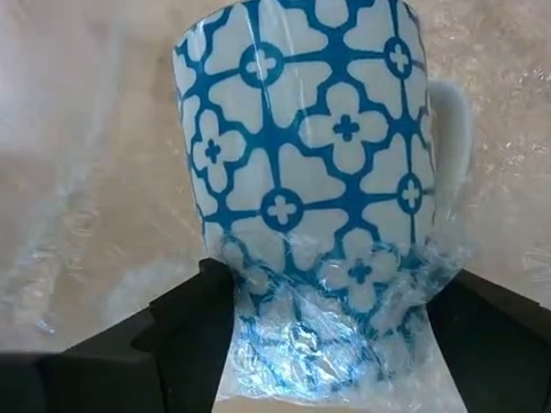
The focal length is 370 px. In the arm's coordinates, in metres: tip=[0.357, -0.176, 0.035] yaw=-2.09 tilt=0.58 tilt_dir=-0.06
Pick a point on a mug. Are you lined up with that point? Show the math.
Mug: at (325, 188)
Spot straight below the gripper: (331, 274)
Gap right in the picture ≈ 0.005 m
Gap up in the picture ≈ 0.020 m
Picture right, in the arm's axes = (cos(yaw), sin(yaw)) = (cos(-2.09), sin(-2.09)) = (-0.496, -0.868)
Picture up, in the arm's axes = (-sin(yaw), cos(yaw)) = (0.868, -0.496)
Move = gap right × picture right + gap up × picture up = 0.005 × (-0.496, -0.868) + 0.020 × (0.868, -0.496) = (0.015, -0.014) m
Target = tip + move = (0.357, -0.176) + (0.015, -0.014) = (0.372, -0.190) m
Length of the move = √(0.015² + (-0.014)²) = 0.021 m
Lined up (within 0.02 m)? 0.021 ≥ 0.02, so no
